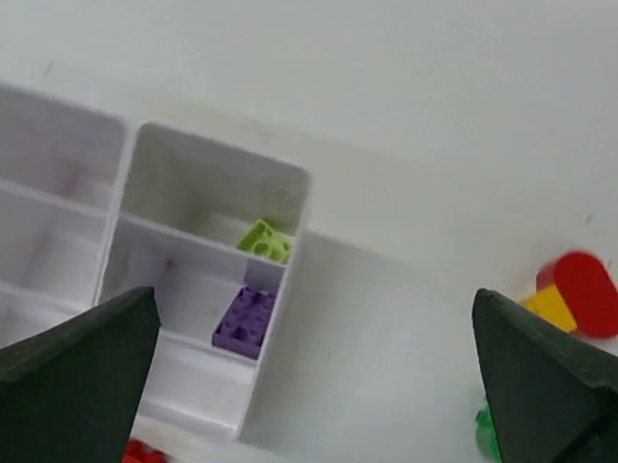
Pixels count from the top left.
Between the spot at pixel <189, 100> and the spot at pixel <23, 386>, the one that comes first in depth is the spot at pixel <23, 386>.
The estimated depth of the spot at pixel <142, 44> from the camera is 45 centimeters.
The distance of the spot at pixel <26, 448> from the spot at pixel <189, 100> is about 38 centimeters.
